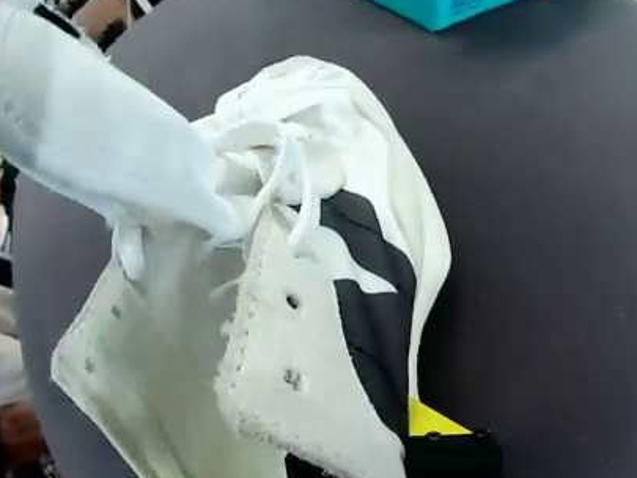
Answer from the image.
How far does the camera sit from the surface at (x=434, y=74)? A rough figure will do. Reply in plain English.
9 inches or so.

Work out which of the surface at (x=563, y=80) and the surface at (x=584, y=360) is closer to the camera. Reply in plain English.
The surface at (x=584, y=360) is closer to the camera.

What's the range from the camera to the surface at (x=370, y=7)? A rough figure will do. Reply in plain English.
The surface at (x=370, y=7) sits about 11 inches away.

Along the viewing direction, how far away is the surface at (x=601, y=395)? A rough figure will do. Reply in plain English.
5 inches or so.

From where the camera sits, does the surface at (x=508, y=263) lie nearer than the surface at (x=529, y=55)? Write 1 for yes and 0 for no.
1

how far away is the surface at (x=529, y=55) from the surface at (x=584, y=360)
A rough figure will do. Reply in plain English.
They're about 9 inches apart.

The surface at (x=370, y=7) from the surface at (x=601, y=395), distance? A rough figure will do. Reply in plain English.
roughly 15 inches

